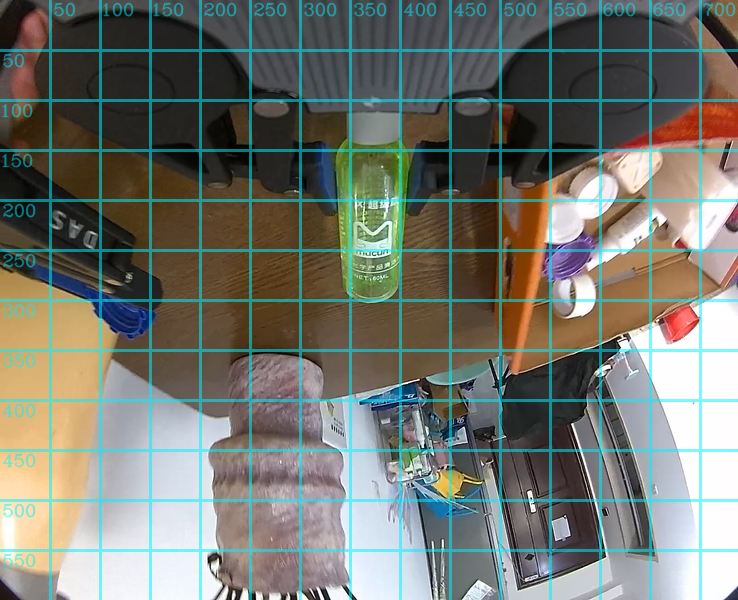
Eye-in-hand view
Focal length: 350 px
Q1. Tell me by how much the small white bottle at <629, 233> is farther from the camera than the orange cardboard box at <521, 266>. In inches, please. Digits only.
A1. 1.4

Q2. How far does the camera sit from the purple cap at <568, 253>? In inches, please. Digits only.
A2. 9.9

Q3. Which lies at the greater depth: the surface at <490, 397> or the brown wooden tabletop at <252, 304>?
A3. surface at <490, 397>

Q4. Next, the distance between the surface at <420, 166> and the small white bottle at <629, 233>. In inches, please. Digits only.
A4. 9.6

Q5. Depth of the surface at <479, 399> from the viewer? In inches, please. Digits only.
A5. 106.1

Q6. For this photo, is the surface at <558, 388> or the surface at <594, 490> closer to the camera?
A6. surface at <558, 388>

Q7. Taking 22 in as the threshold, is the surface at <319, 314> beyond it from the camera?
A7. no

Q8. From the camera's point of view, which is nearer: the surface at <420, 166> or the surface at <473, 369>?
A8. surface at <420, 166>

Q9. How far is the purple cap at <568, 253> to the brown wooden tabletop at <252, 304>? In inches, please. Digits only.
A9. 10.6

